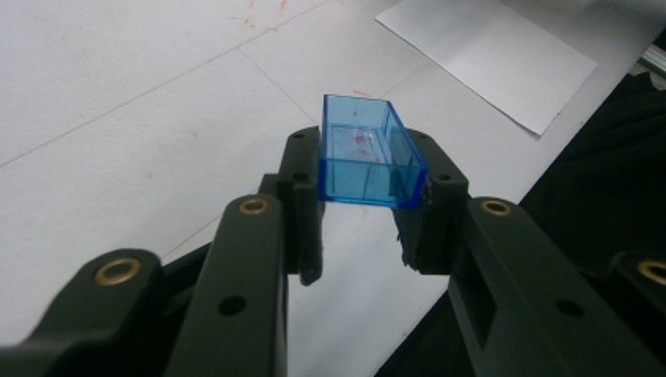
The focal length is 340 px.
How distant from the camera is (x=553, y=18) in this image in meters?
0.29

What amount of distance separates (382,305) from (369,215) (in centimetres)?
4.8

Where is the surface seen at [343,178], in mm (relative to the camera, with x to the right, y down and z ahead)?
(3, -3, 91)

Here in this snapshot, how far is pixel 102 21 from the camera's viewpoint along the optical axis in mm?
224

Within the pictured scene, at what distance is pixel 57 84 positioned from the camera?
0.20 m

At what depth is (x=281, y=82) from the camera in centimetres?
22.3

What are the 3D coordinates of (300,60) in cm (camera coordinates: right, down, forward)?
(-2.2, -8.8, 23.3)

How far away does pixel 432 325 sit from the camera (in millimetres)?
169

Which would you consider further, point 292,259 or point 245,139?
point 245,139

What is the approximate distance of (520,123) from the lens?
9.24 inches

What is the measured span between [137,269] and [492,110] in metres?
0.24

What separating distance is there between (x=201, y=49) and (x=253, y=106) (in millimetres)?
58

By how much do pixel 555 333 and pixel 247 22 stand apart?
25.5 cm

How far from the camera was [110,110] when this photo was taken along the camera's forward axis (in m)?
0.20

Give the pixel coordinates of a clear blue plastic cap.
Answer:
(369, 154)

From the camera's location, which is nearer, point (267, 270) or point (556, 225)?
point (267, 270)

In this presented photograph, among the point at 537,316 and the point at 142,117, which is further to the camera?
the point at 142,117

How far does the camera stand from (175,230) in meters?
0.17

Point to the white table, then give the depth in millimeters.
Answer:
[118,101], 199 millimeters
